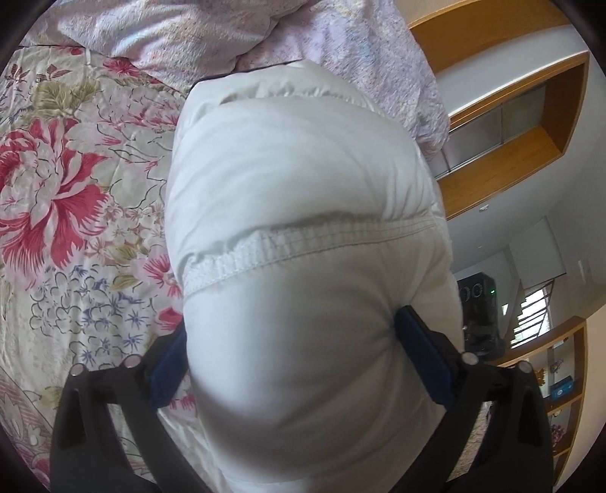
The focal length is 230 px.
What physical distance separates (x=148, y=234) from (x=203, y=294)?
8.4cm

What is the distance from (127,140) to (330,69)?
0.27 metres

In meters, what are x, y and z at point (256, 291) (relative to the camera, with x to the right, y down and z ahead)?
(-0.014, 0.014, 0.070)

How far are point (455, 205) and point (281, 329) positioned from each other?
159.9 centimetres

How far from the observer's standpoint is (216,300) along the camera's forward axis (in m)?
0.07

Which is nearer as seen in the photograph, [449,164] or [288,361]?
[288,361]

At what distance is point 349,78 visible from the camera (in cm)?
26.7

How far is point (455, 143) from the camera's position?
1.05 m

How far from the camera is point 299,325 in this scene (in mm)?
70

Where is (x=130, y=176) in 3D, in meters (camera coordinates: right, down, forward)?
(-0.117, -0.048, 0.122)

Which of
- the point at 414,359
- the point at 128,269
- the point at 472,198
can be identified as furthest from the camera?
the point at 472,198

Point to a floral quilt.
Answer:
[76,212]

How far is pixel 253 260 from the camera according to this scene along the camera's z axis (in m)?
0.07

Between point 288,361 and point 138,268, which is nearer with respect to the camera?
point 288,361

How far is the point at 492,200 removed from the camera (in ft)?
3.87

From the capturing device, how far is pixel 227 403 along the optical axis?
63mm

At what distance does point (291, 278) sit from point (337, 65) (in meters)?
0.32

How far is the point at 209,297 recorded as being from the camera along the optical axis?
0.243 ft
